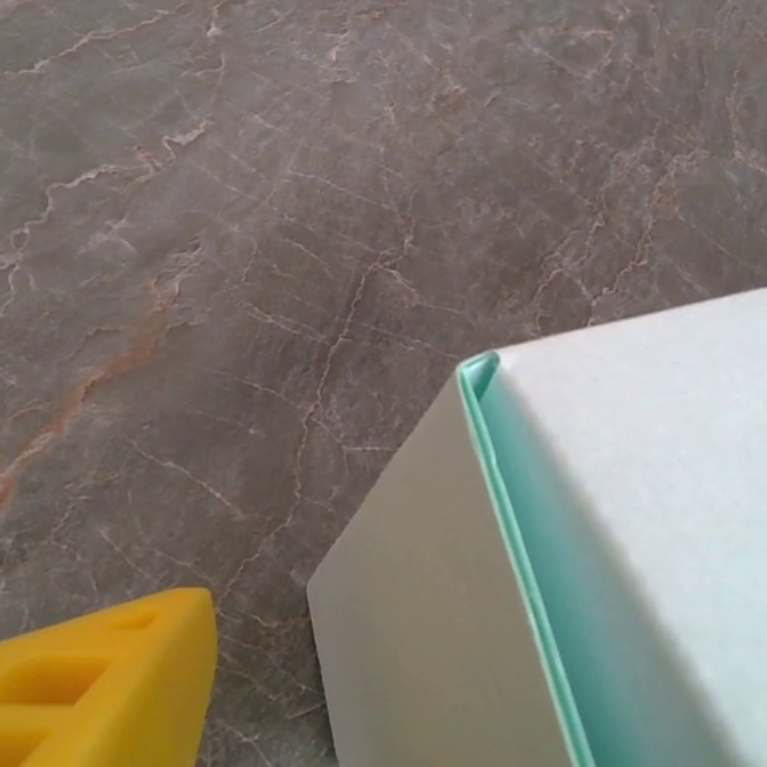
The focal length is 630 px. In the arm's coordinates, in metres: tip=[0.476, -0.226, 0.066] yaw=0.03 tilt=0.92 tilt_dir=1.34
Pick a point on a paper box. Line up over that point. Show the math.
Paper box: pixel (649, 510)
Spot straight below the gripper: (320, 629)
Offset right in the picture ≈ 0.008 m
Offset up in the picture ≈ 0.006 m
Picture right, in the arm's axes = (cos(yaw), sin(yaw)) = (cos(0.03), sin(0.03)) = (1.000, 0.030)
Picture up, in the arm's axes = (-sin(yaw), cos(yaw)) = (-0.030, 1.000)
Move = offset right × picture right + offset up × picture up = 0.008 × (1.000, 0.030) + 0.006 × (-0.030, 1.000) = (0.008, 0.006) m
Target = tip + move = (0.476, -0.226) + (0.008, 0.006) = (0.484, -0.220) m
Distance to move = √(0.008² + 0.006²) = 0.010 m
Lined up before the move (within 0.02 m)? 0.010 < 0.02, so yes
